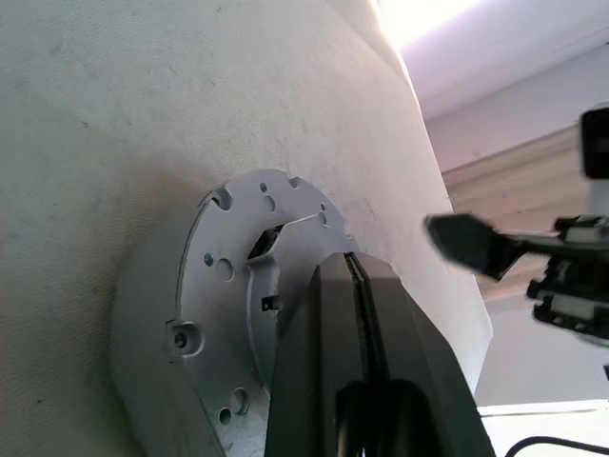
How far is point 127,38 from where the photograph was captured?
13.1cm

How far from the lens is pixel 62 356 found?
8.7cm

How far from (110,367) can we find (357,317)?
0.065 metres

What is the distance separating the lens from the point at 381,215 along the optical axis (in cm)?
31.7

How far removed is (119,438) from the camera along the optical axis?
92 millimetres

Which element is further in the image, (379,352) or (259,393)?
(259,393)

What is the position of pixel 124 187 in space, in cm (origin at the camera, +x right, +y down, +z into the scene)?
(-5.7, -1.4, 11.5)

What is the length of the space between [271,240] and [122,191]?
0.165 ft

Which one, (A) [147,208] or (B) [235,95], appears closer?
(A) [147,208]

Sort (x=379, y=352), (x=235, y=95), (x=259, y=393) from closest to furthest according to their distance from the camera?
(x=379, y=352), (x=259, y=393), (x=235, y=95)

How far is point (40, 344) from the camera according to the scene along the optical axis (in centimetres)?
8.4

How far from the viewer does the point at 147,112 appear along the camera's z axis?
13.1 cm

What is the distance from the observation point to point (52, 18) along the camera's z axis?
107 millimetres

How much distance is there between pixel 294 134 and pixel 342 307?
16.5cm

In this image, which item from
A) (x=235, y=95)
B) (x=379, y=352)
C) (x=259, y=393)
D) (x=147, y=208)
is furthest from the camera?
(x=235, y=95)

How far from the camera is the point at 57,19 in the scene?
0.355 ft

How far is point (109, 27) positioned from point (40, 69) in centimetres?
3.6

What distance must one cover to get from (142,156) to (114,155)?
1.0 cm

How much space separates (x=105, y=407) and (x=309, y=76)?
23.6 centimetres

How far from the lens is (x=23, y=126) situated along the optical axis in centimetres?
9.3

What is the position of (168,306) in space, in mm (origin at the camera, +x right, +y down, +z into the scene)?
(-30, 16, 81)

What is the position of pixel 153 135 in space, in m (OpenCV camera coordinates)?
(-0.054, -0.033, 0.131)

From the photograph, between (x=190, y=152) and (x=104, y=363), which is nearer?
(x=104, y=363)
